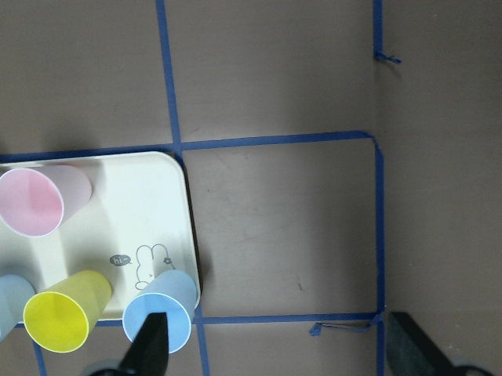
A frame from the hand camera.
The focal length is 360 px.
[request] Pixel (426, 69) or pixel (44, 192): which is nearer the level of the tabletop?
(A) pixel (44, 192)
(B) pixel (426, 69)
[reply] B
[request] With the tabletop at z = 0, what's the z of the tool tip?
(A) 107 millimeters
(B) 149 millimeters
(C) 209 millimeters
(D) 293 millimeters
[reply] D
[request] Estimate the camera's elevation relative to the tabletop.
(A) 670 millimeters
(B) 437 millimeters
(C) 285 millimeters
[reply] B
